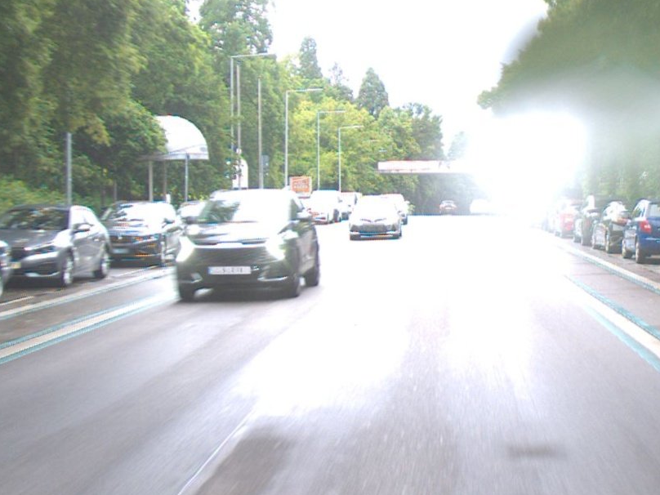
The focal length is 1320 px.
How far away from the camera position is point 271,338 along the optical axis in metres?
14.6

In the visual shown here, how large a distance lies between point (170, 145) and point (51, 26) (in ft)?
69.5

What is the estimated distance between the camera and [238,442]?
8.48 meters

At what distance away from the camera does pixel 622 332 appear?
15006 millimetres

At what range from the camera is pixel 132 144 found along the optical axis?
161ft

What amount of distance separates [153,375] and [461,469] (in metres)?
4.90

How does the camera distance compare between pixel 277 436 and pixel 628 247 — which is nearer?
pixel 277 436

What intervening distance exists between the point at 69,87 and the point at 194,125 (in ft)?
102

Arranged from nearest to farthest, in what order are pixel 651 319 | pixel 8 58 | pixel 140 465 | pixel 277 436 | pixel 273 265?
pixel 140 465 < pixel 277 436 < pixel 651 319 < pixel 273 265 < pixel 8 58

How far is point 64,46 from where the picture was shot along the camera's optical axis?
30.7 meters

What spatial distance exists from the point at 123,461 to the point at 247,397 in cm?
250

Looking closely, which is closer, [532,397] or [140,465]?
[140,465]

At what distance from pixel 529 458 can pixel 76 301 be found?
48.6 feet

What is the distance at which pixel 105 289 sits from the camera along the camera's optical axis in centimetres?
2438

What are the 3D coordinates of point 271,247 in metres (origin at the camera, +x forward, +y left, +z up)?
(20.55, 0.89, 0.00)

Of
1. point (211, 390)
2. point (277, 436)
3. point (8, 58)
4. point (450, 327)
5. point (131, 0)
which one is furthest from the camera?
point (8, 58)

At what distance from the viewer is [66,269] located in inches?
964

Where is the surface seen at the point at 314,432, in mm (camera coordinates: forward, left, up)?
(8707, 99, -1146)

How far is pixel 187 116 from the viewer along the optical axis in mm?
63444

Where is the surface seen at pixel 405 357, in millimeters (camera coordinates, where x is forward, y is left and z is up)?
(12638, -723, -997)

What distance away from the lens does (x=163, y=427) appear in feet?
29.9

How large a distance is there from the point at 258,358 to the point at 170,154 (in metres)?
39.6

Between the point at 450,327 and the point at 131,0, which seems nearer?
the point at 450,327
